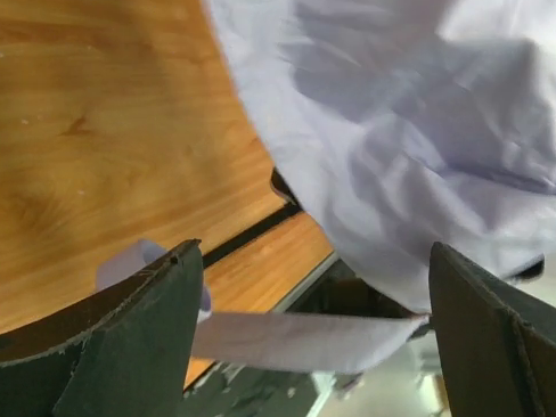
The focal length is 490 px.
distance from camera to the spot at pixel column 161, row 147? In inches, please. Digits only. 15.8
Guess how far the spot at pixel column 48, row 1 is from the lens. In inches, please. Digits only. 13.1
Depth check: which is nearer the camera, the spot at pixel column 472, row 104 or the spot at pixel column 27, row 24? spot at pixel column 472, row 104
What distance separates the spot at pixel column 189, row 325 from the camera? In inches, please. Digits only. 5.3
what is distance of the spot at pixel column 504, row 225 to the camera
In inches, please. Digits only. 5.5
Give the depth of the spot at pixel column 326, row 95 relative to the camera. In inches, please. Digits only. 5.5
